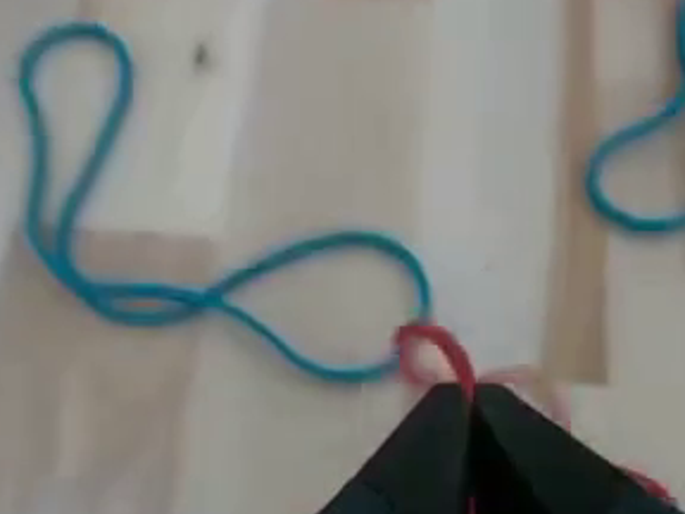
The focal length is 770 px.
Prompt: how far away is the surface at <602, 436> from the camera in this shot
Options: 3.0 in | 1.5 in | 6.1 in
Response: 6.1 in

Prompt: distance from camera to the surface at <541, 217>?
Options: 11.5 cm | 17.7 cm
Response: 17.7 cm

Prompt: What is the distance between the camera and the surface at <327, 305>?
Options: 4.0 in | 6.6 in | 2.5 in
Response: 6.6 in

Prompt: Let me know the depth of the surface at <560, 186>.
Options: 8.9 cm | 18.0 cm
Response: 18.0 cm

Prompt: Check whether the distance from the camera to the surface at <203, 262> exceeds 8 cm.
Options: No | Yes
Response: Yes

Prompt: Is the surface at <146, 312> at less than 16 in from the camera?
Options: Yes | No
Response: Yes

